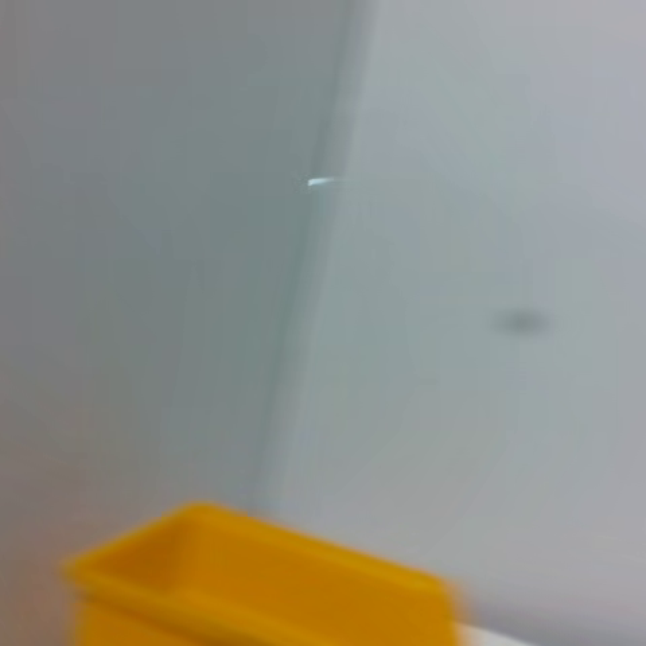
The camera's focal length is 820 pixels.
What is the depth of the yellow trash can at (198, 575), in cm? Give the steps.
Actual size ≈ 21.3 cm
Opposite edges: (66, 575), (431, 575)
Apparent size = 431 - 66 = 365 px
Depth = focal length × actual size / apparent size = 820 × 21.3 / 365 = 47.9 cm
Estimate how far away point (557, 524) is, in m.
0.71
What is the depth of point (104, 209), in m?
0.51
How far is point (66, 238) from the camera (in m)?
0.48
